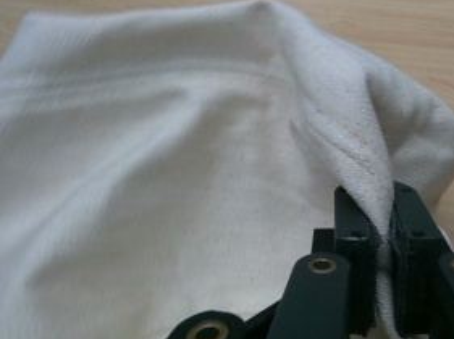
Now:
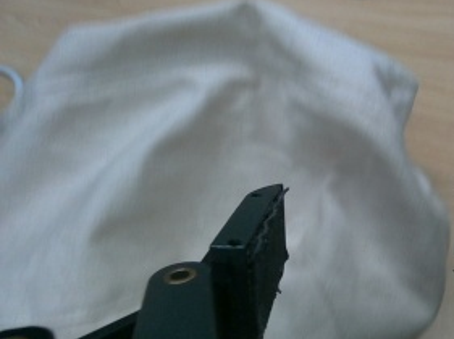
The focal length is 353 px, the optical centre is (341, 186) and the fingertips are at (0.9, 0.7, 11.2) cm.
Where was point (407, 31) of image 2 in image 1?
[413, 17]
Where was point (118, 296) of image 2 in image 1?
out of view
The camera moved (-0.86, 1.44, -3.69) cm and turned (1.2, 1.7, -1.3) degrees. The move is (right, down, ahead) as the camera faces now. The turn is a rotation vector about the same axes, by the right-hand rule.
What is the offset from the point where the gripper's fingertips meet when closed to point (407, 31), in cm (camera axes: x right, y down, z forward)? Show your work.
Match in image 1: (413, 17)
Lens distortion: small
With the camera's turn undone = (413, 17) rotated by (-1.2, -1.7, 1.3) degrees = (405, 28)
Disparity in y = 28 - 31 = -3 px, too small to triangulate
Depth ≈ 32.4 cm
Right of the camera ≈ 6.1 cm
Down from the camera ≈ -14.4 cm
From the fingertips = (right, down, depth) - fingertips = (6.1, -14.4, 32.4) - (0.9, 0.7, 11.2) = (5.2, -15.1, 21.2) cm
If I closed now, would that point be between the fingertips? no
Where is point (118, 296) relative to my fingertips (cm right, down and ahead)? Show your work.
Match in image 1: out of view, so can't triangulate
Depth ≈ 16.7 cm
Right of the camera ≈ -10.7 cm
Down from the camera ≈ 5.2 cm
From the fingertips = (right, down, depth) - fingertips = (-10.7, 5.2, 16.7) - (0.9, 0.7, 11.2) = (-11.6, 4.5, 5.5) cm
If I closed now, would that point be between the fingertips? no
